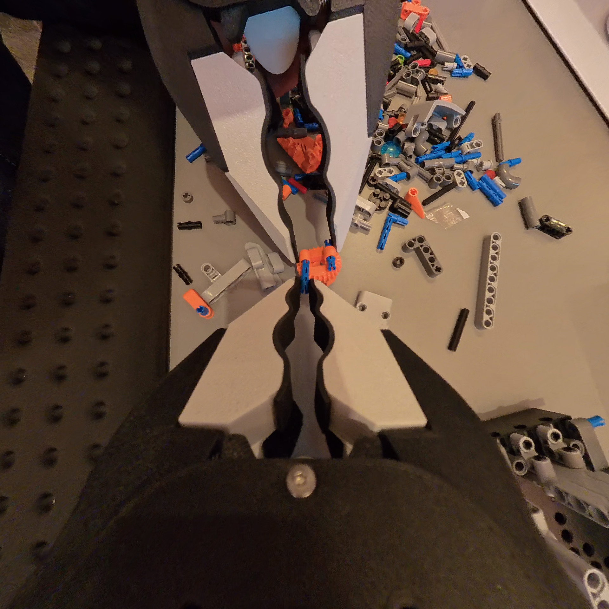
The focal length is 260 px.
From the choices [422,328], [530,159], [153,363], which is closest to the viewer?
[153,363]

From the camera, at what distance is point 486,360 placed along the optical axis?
17.3 centimetres

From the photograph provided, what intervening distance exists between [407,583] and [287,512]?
0.80 inches

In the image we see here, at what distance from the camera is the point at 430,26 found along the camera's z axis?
0.23 m

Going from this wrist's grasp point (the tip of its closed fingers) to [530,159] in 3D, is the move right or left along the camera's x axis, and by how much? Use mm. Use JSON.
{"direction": "right", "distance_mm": 182}

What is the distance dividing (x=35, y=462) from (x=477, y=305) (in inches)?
11.01

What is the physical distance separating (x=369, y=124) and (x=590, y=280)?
20.2 centimetres

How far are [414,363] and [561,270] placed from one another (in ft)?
0.63

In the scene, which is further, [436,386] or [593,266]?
[593,266]

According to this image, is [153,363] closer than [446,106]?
Yes

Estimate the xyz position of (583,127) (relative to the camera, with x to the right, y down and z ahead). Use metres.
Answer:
(0.233, -0.148, 0.214)

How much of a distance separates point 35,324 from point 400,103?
30.7cm

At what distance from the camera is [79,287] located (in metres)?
0.15

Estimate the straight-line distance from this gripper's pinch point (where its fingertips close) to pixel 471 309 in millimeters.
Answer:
122

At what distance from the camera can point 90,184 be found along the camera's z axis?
169mm

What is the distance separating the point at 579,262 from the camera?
18.9cm

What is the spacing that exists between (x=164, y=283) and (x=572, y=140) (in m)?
0.34

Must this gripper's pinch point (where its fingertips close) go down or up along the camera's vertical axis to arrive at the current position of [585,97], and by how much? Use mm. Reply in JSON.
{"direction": "up", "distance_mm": 163}

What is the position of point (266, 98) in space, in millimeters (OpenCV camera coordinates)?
(-16, -87, 108)

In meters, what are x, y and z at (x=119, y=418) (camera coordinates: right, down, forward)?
(-0.102, 0.063, 0.141)

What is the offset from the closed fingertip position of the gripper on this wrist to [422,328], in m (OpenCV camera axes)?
(0.081, 0.032, 0.024)

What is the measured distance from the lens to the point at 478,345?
0.574ft

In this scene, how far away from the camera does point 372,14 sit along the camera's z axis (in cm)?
9.6

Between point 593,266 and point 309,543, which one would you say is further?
point 593,266

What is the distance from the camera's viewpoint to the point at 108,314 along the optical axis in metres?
0.15

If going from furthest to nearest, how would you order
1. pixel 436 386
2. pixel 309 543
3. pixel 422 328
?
1. pixel 422 328
2. pixel 436 386
3. pixel 309 543

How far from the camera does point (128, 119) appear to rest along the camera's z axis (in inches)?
7.13
